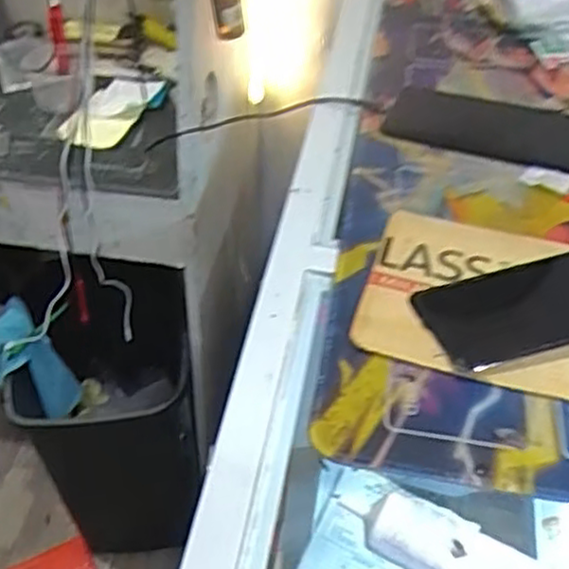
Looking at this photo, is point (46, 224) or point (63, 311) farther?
point (63, 311)

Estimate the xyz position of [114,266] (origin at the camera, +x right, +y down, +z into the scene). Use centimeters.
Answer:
(-26.3, -2.8, 110.4)

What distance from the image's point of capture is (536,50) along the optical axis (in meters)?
0.719

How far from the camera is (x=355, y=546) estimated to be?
550 mm

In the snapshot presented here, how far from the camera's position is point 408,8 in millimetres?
824

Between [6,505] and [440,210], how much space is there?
132.6cm

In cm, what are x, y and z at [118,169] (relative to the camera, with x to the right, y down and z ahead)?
(-24.9, -17.2, 108.5)

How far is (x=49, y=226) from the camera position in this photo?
1060mm

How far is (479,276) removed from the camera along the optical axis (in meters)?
0.470

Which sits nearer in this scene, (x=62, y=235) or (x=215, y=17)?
(x=215, y=17)

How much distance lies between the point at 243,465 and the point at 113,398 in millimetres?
1222

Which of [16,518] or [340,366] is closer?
[340,366]

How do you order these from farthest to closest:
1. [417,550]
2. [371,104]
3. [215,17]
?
[215,17], [371,104], [417,550]

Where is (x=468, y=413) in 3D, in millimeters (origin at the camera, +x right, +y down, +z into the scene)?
(99, 70, 395)

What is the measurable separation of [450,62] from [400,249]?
0.980 ft

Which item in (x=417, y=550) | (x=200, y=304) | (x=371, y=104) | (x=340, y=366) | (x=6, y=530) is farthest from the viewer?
(x=6, y=530)

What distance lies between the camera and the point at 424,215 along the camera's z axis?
0.524m

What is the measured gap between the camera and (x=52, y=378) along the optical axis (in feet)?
4.218

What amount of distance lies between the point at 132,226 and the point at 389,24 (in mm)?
459

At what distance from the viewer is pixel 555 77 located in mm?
691

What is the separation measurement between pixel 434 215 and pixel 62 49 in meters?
0.989

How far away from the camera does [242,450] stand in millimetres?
369

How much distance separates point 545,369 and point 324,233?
0.566 feet
